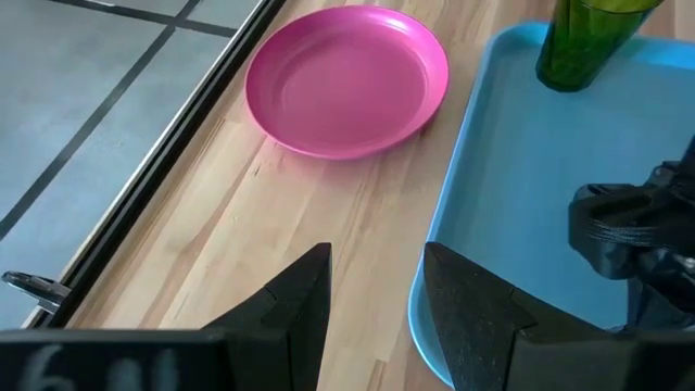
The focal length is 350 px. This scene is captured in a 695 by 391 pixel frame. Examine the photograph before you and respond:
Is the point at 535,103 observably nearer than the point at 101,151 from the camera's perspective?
Yes

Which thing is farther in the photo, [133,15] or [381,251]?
[133,15]

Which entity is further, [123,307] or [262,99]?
[262,99]

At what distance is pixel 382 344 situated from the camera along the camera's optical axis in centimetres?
31.9

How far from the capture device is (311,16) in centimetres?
48.5

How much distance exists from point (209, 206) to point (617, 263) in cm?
37.7

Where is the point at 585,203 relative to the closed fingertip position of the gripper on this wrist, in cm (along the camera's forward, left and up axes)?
(11.9, -14.4, 1.6)

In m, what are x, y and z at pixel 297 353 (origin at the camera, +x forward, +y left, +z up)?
(0.063, 0.010, -0.028)

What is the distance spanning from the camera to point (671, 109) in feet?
1.30

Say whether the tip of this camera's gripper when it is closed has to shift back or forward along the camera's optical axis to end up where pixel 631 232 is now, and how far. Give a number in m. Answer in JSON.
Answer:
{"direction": "forward", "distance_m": 0.089}

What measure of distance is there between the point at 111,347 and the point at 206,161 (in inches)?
16.92

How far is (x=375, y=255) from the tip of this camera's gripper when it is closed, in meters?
0.25

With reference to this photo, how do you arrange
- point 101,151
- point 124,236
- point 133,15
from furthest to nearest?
point 133,15 > point 101,151 > point 124,236

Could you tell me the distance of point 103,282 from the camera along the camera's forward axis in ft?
1.23

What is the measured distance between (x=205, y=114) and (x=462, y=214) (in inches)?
13.69

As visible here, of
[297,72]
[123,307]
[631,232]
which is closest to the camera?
[631,232]

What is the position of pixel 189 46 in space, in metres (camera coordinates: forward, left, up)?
(1.850, 0.851, 0.807)

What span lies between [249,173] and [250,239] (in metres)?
0.09

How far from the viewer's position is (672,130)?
385 mm

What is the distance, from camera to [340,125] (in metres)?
0.43

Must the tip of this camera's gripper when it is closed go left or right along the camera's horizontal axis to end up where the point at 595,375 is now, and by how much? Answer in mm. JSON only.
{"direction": "right", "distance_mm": 20}

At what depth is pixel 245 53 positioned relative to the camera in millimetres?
509

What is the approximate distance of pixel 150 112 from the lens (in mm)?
1662

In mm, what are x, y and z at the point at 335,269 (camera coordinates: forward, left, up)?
(355, 15, -72)

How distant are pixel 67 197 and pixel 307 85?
5.098ft

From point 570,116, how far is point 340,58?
0.30 m

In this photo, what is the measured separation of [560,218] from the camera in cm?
35.3
